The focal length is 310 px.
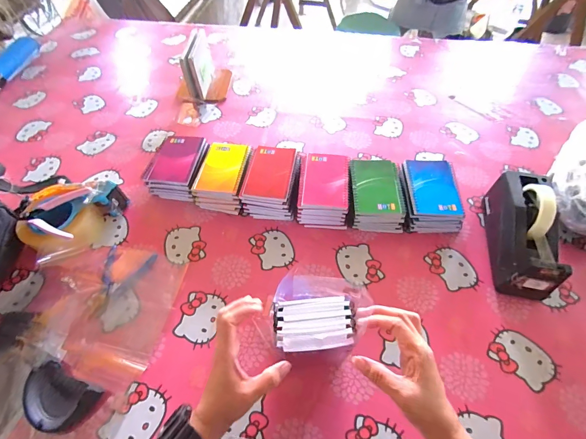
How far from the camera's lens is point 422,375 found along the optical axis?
30.7 cm

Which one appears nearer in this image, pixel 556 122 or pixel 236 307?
pixel 236 307

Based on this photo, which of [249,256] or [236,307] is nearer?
[236,307]

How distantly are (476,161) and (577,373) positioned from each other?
0.437 meters

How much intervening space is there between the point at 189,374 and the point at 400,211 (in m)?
0.429

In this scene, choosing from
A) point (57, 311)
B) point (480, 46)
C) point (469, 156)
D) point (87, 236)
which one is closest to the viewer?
point (57, 311)

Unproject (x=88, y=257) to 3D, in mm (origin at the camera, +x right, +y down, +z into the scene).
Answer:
(-369, 68, 558)

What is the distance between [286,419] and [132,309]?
0.293 metres

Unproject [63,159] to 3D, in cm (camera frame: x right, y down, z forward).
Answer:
(-52.2, -13.6, 70.3)

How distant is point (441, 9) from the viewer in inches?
59.56

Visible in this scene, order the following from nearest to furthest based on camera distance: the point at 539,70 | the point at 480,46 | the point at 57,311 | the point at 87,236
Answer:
1. the point at 57,311
2. the point at 87,236
3. the point at 539,70
4. the point at 480,46

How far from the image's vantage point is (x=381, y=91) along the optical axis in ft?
2.812

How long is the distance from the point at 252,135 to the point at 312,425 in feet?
1.965

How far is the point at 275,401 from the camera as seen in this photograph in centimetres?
43.0

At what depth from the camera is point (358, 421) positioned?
1.369 ft

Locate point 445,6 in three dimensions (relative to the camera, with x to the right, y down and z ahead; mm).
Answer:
(739, -1037, 1499)

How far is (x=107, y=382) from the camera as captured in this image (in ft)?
1.450

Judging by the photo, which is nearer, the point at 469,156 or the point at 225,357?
the point at 225,357

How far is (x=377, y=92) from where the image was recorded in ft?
2.816

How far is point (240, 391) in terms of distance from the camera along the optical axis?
32.0 centimetres

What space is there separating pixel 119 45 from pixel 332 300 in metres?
1.060

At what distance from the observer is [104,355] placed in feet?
1.523

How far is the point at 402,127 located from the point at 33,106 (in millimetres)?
966
